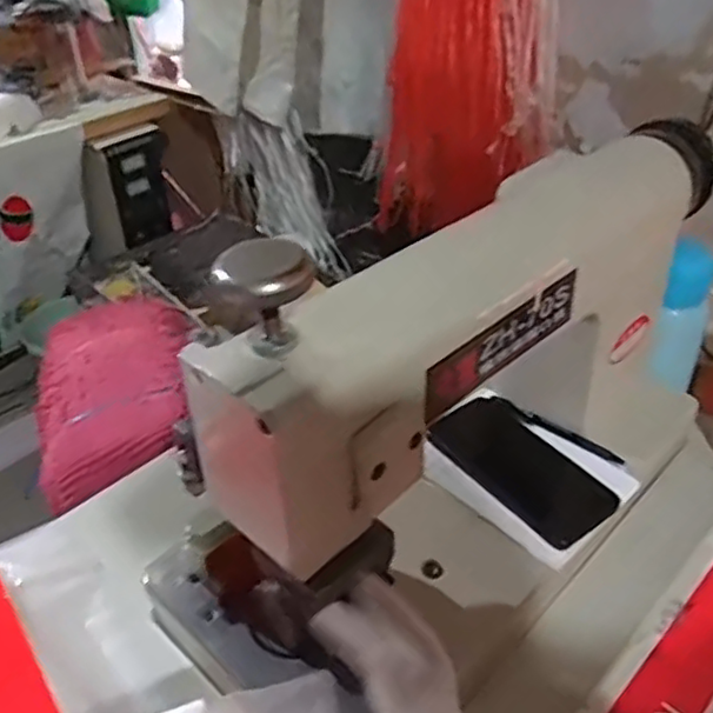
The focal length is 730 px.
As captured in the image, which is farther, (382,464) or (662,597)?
(662,597)

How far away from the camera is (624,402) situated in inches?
26.01

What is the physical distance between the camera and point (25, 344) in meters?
1.711

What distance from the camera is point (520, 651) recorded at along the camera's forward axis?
1.796 ft

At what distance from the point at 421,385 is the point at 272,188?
4.455 ft

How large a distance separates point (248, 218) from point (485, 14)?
2.982 feet

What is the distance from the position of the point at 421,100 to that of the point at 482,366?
77.0cm

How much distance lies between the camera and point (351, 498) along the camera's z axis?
0.426 meters

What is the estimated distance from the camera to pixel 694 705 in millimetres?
524

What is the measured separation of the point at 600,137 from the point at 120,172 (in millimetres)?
1029

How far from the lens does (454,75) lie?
3.609ft

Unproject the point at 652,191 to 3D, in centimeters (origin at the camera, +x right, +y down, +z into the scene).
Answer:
(25.8, -14.4, 63.8)

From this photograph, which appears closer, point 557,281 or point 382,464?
point 382,464

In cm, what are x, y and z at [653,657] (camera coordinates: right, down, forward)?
(22.3, 22.6, 55.0)

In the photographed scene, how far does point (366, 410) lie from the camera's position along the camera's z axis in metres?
0.398

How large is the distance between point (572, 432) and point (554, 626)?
0.178 metres

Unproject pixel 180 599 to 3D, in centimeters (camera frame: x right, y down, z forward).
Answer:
(-13.2, 18.3, 55.1)

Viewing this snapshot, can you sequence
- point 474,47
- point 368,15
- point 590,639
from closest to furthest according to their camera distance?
point 590,639 < point 474,47 < point 368,15

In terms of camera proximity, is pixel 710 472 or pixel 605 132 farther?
pixel 605 132

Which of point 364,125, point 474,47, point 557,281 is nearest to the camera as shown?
point 557,281

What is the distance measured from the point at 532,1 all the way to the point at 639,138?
0.531 metres

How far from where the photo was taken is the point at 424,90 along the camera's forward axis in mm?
1126

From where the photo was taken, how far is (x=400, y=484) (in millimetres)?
443
